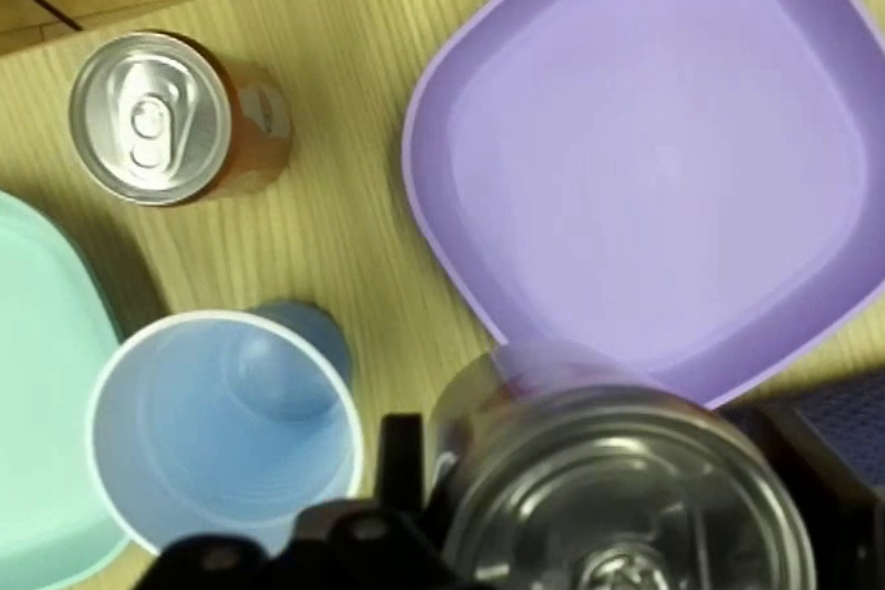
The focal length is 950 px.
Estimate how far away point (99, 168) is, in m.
0.310
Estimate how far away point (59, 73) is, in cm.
40.6
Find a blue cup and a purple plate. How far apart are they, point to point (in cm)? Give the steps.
Blue cup: pixel (224, 416), depth ≈ 38.0 cm
Purple plate: pixel (669, 153), depth ≈ 39.6 cm
Difference in the image plane ≈ 21.1 cm
Depth difference = 39.6 − 38.0 = 1.6 cm
Distance = √(difference in the image plane² + depth difference²) = √(21.1² + 1.6²) = 21.2 cm
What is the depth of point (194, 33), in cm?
40.0
